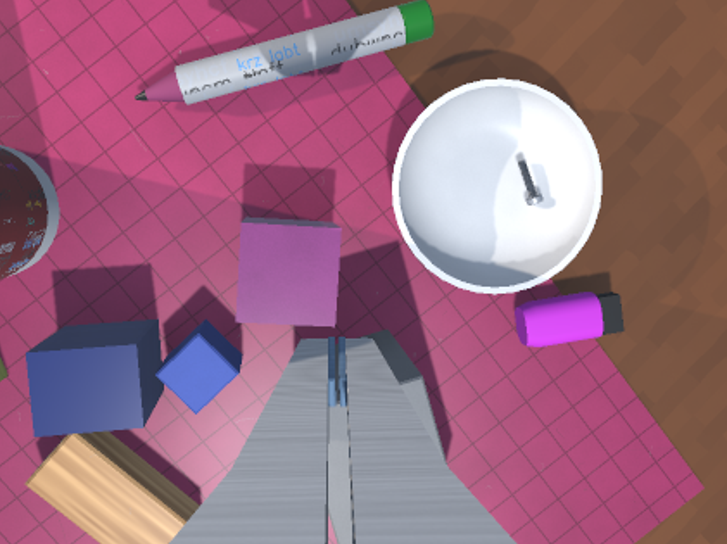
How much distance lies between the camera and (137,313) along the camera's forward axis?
11.62 inches

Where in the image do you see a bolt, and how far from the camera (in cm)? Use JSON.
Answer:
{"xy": [529, 185], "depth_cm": 30.2}

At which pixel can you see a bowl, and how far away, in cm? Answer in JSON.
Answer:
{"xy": [486, 189], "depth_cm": 30.5}

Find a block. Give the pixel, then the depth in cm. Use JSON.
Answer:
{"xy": [201, 366], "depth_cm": 27.2}

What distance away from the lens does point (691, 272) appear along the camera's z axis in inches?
13.04

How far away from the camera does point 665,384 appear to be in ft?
1.11

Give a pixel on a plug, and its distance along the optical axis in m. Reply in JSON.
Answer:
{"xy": [568, 318], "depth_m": 0.307}

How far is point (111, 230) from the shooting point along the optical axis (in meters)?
0.29

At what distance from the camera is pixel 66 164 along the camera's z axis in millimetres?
281

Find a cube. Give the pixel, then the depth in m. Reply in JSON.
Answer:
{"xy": [289, 272], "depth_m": 0.261}

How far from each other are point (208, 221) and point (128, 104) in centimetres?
6.5

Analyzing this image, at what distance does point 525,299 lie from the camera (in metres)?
0.32

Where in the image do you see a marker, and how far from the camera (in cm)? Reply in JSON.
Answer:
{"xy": [294, 54], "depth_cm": 27.1}

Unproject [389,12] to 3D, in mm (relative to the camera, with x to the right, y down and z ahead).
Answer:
(11, -115, 276)

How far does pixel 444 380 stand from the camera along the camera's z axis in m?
0.32

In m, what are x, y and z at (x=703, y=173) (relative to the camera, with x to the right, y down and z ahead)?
(0.167, -0.049, 0.325)

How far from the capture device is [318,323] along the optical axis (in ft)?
0.87
